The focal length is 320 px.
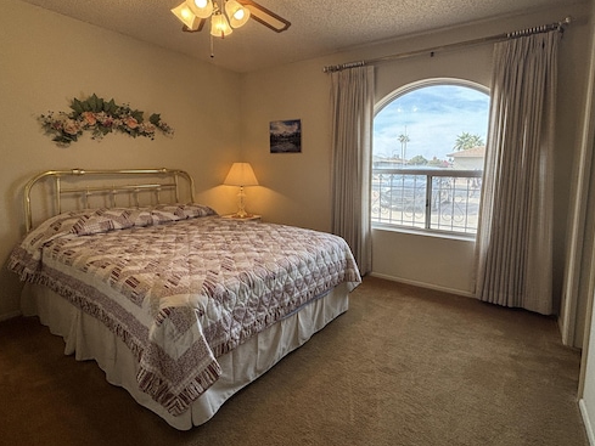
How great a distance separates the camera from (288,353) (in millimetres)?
2335

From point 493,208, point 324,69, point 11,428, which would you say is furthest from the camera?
point 324,69

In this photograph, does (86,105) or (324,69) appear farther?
(324,69)

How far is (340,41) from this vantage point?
3340 mm

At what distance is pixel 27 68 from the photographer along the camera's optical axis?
2.74 m

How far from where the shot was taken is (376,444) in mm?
1604

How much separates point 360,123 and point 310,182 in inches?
40.7

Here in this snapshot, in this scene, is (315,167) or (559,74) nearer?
(559,74)

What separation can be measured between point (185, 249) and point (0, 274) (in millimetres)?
1754

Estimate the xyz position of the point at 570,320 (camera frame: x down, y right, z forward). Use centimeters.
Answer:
(71, 200, 230)

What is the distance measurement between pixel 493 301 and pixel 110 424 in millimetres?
3047

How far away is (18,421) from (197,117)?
3.27 metres

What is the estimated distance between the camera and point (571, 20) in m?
2.36

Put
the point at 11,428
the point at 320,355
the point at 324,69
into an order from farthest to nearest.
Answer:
the point at 324,69
the point at 320,355
the point at 11,428

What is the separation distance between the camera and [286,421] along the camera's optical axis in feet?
5.75

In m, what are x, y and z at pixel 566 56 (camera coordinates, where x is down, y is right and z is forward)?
(-1.39, 2.24, 2.45)

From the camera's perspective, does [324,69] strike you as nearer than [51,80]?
No

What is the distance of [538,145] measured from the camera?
2.57 meters

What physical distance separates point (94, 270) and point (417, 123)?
3200 millimetres

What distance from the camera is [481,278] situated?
3.01 metres

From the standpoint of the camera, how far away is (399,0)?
2432 millimetres

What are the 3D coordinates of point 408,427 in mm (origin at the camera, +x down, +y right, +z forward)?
(1036, 571, 1692)

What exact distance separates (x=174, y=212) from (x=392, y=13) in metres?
2.85
